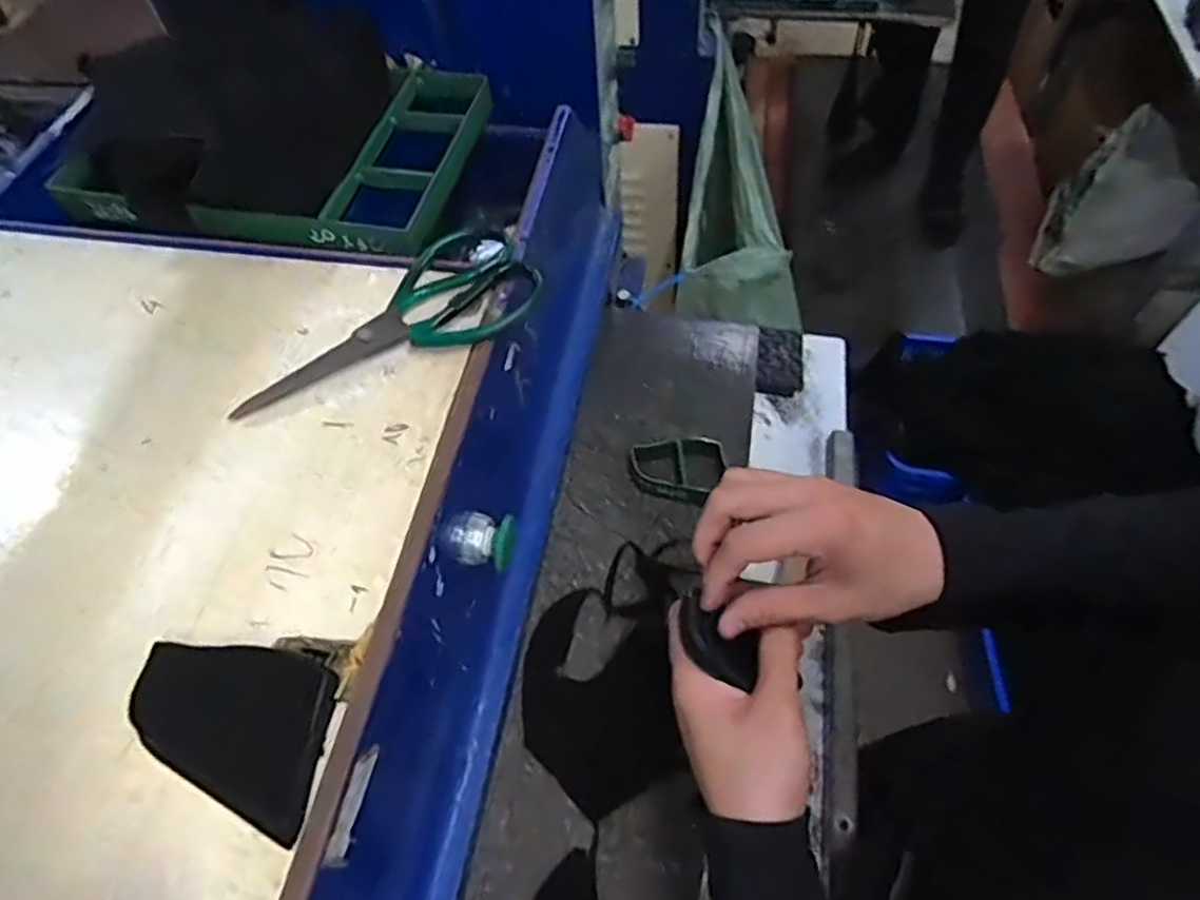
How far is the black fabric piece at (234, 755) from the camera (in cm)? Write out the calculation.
Edge pixels: (129, 700), (321, 754)
Real size parallel to the image plane ≈ 9.7 cm
Size in pixels = √((321 - 129)² + (754 - 700)²) = 199 px
Focal length ≈ 720 px
Depth = focal length · real size / size in pixels = 720 · 9.7 / 199 = 35.1 cm
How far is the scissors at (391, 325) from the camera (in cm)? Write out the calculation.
Edge pixels: (228, 420), (508, 234)
Real size parallel to the image plane ≈ 22.4 cm
Size in pixels = √((508 - 228)² + (420 - 234)²) = 336 px
Depth = focal length · real size / size in pixels = 720 · 22.4 / 336 = 48.0 cm
